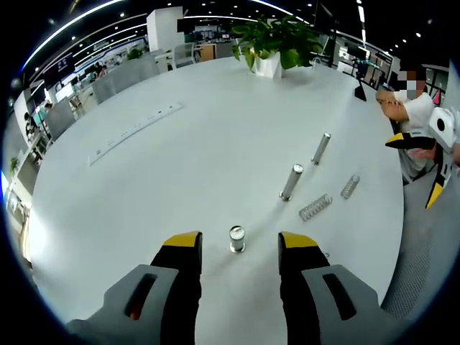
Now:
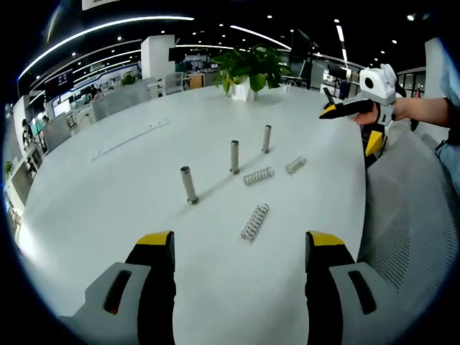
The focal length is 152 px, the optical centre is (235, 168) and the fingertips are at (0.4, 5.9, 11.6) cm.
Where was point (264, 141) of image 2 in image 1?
[316, 152]
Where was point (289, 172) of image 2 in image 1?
[345, 197]
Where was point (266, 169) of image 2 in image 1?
[323, 197]
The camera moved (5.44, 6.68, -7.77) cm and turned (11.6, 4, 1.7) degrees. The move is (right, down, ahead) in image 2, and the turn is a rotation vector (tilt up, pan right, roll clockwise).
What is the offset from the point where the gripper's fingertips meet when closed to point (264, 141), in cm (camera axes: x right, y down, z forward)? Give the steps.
Match in image 1: (316, 152)
Lens distortion: too large to triangulate
Depth by eye ≈ 30.0 cm
Right of the camera = (x − centre x) × depth ÷ focal length = (264 − 235) × 30.0 ÷ 152 = 5.7 cm
Down from the camera = (y − centre y) × depth ÷ focal length = (141 − 168) × 30.0 ÷ 152 = -5.3 cm
Offset = (right, down, depth) − fingertips = (5.7, -5.3, 30.0) − (0.4, 5.9, 11.6) = (5.3, -11.2, 18.4) cm
Would the fingertips close on that exact spot? no
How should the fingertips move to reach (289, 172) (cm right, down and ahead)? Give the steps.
Match in image 1: (345, 197)
Lens distortion: too large to triangulate
Depth by eye ≈ 25.9 cm
Right of the camera ≈ 9.5 cm
Down from the camera ≈ 0.8 cm
Offset = (right, down, depth) − fingertips = (9.5, 0.8, 25.9) − (0.4, 5.9, 11.6) = (9.1, -5.1, 14.3) cm
Would the fingertips close on that exact spot? no
